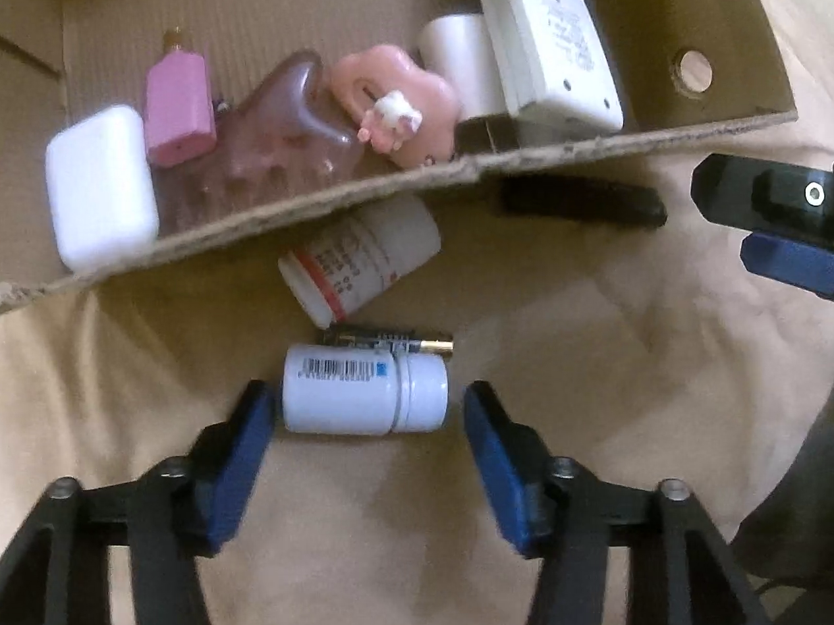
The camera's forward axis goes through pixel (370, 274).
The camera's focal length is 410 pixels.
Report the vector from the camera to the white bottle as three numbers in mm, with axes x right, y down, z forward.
[-3, 31, 108]
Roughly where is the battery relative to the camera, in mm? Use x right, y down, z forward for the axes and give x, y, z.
[12, 20, 131]
